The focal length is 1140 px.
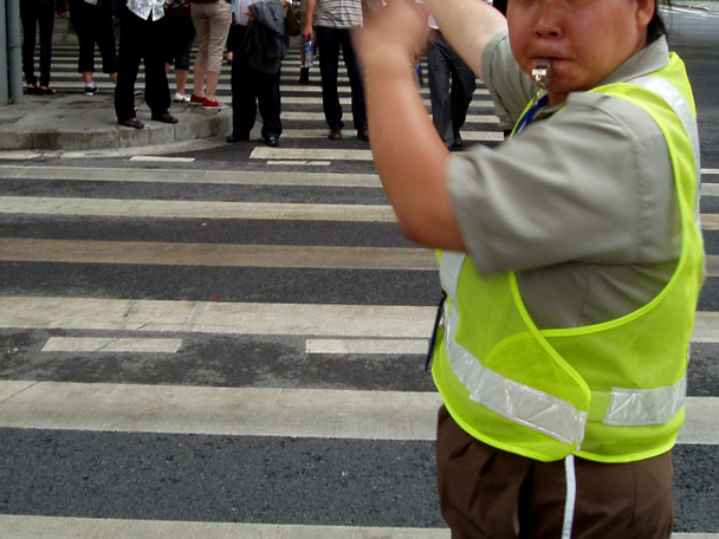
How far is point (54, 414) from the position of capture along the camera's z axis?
4.25 metres

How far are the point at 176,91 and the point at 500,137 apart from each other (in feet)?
11.9

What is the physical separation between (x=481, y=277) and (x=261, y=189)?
6741 millimetres

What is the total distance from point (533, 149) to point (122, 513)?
2408 mm

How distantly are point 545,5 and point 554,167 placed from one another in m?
0.29

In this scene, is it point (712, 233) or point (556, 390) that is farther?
point (712, 233)

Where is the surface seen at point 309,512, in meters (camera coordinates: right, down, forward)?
(-0.16, 0.76, 3.59)

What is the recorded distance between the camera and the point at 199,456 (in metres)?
3.93

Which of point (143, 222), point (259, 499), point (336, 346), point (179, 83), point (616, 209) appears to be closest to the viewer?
point (616, 209)

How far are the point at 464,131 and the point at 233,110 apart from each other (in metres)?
2.38

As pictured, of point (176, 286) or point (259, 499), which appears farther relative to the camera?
point (176, 286)

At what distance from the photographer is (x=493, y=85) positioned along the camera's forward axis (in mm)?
2154

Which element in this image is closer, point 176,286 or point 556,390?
point 556,390

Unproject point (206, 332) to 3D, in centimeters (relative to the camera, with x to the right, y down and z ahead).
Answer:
(-70, 29, 521)

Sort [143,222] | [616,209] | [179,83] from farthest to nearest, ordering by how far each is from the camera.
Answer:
[179,83] → [143,222] → [616,209]

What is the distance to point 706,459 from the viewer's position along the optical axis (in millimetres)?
4002

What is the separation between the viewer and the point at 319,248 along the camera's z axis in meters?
6.71

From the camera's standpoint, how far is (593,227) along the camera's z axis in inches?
60.6

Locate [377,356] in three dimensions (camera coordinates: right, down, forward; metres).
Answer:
(0.08, 0.37, 4.94)

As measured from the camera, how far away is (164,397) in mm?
4444

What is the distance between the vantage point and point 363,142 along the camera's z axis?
10583mm

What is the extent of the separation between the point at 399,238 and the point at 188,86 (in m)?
7.69

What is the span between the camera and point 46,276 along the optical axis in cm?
603
